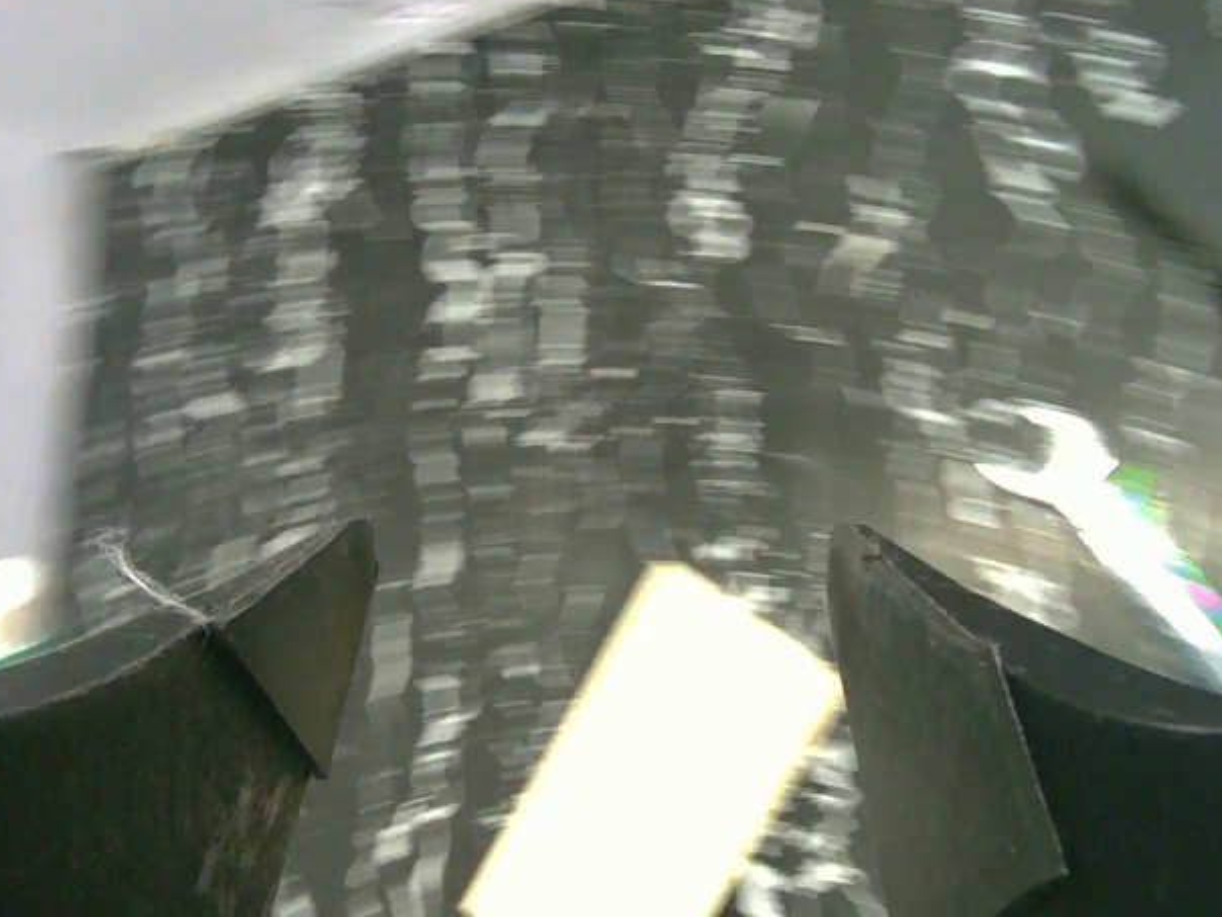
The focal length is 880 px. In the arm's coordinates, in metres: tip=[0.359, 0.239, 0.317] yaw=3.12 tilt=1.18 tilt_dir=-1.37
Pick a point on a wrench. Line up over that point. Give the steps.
Wrench: at (1129, 543)
Where the gripper would land: (924, 615)
Offset right in the picture ≈ 0.086 m
Offset up in the picture ≈ 0.027 m
Picture right, in the arm's axes = (cos(yaw), sin(yaw)) = (cos(3.12), sin(3.12)) = (-1.000, 0.022)
Picture up, in the arm's axes = (-sin(yaw), cos(yaw)) = (-0.022, -1.000)
Move = offset right × picture right + offset up × picture up = 0.086 × (-1.000, 0.022) + 0.027 × (-0.022, -1.000) = (-0.087, -0.025) m
Goal = tip + move = (0.359, 0.239) + (-0.087, -0.025) = (0.272, 0.214) m
Length of the move = √((-0.087)² + (-0.025)²) = 0.091 m
Lined up to begin with (within 0.02 m)? 0.091 ≥ 0.02, so no
